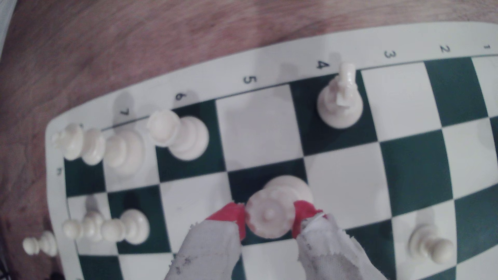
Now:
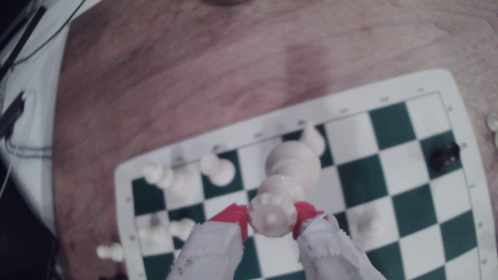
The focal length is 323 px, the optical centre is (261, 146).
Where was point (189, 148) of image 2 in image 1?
[141, 96]
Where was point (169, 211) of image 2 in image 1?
[109, 194]
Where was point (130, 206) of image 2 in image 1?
[62, 181]
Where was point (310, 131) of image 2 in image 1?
[349, 80]
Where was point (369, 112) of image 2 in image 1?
[427, 63]
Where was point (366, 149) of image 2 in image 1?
[422, 121]
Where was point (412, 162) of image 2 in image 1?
[479, 149]
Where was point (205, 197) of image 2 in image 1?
[162, 177]
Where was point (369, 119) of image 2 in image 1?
[428, 74]
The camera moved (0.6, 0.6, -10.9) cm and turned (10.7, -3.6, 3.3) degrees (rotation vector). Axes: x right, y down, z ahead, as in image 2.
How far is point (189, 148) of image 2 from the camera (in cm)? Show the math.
Match in image 1: (141, 96)
Lens distortion: too large to triangulate
Depth ≈ 28.4 cm
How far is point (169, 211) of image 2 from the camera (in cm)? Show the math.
Match in image 1: (109, 194)
Lens distortion: too large to triangulate
Depth ≈ 27.1 cm
